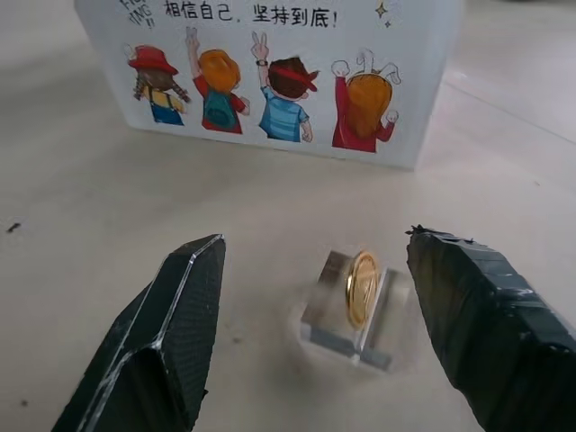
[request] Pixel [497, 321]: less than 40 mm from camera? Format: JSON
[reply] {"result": false}
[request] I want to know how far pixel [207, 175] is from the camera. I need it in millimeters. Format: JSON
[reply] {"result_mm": 194}
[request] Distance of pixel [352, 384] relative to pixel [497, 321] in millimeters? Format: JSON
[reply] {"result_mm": 67}
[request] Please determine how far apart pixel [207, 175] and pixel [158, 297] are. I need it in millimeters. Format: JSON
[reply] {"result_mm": 133}
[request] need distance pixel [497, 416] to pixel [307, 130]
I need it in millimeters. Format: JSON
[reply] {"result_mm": 144}
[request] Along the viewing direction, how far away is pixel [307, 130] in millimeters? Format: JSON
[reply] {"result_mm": 181}
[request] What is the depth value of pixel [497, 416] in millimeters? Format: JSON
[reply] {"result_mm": 64}
